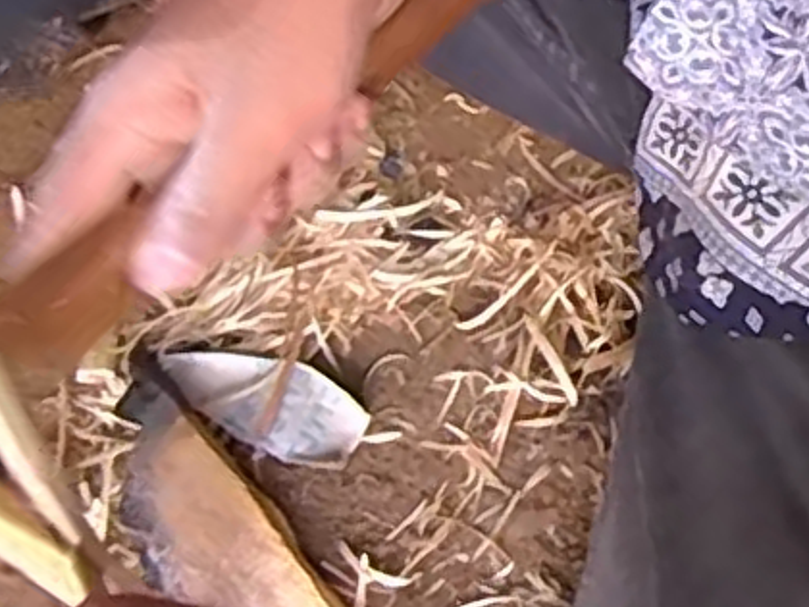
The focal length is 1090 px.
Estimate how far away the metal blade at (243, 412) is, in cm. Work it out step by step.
Edge pixels: (161, 355), (354, 452)
Physical span ~ 10.0 cm
Span in the image = sqrt((354 - 161)**2 + (452 - 355)**2) = 216 px
Distance from the camera = focal length * physical span / span in the image = 1090 * 10.0 / 216 = 50.5 cm
